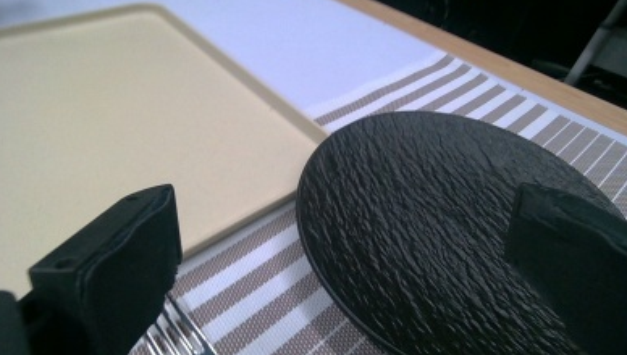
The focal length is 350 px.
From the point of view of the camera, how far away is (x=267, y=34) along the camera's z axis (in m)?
0.436

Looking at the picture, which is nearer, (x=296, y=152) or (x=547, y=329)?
(x=547, y=329)

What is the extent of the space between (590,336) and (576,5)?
176.4 cm

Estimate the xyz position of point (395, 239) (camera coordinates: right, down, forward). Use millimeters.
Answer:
(51, 39, 219)

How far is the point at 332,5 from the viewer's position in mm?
517

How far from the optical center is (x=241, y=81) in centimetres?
34.5

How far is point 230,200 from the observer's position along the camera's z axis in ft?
0.799

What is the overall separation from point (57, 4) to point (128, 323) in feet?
1.873

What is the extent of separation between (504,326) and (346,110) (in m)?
0.215

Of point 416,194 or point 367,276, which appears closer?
point 367,276

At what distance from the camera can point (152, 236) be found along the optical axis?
0.078 meters

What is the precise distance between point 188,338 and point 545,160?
0.273 metres

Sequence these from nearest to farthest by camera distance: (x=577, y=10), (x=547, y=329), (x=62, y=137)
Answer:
1. (x=547, y=329)
2. (x=62, y=137)
3. (x=577, y=10)

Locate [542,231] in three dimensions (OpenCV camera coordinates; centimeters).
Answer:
(5.2, 1.2, 8.0)

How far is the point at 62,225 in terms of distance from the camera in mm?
221

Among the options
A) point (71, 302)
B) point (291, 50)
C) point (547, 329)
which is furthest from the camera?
point (291, 50)

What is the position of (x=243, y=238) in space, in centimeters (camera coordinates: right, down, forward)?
(-4.5, 3.9, 22.6)

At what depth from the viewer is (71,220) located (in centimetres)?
22.4

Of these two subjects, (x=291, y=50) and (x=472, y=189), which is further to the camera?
(x=291, y=50)

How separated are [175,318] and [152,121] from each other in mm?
178

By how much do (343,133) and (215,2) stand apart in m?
0.361

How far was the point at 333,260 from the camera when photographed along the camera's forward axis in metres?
0.195

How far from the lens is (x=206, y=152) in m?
0.276
